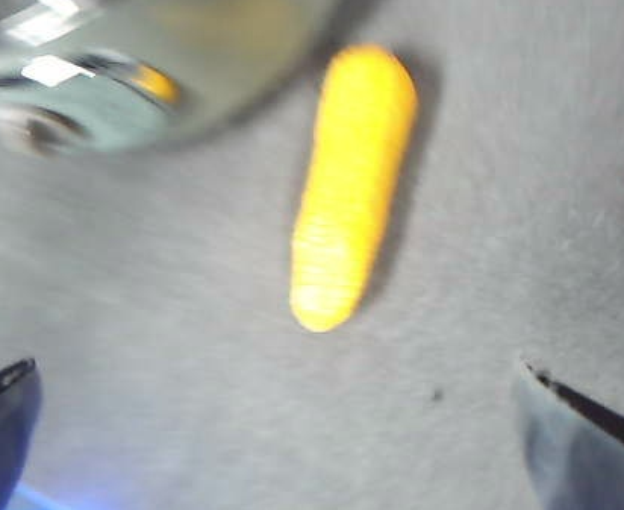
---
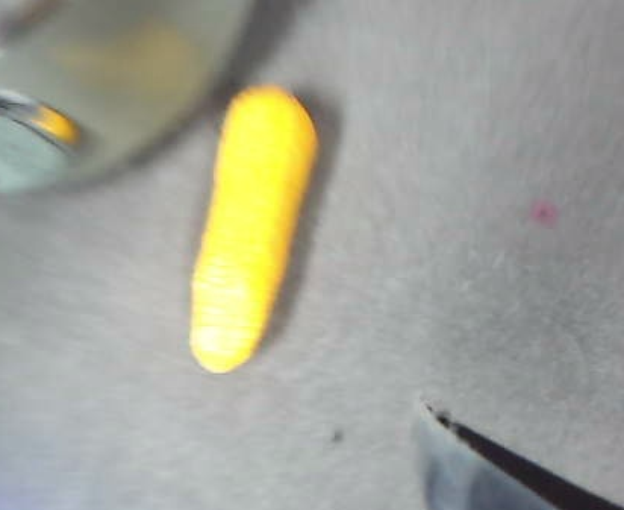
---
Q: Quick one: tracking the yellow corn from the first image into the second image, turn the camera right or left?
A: Left.
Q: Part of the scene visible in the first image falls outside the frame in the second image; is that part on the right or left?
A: Left.
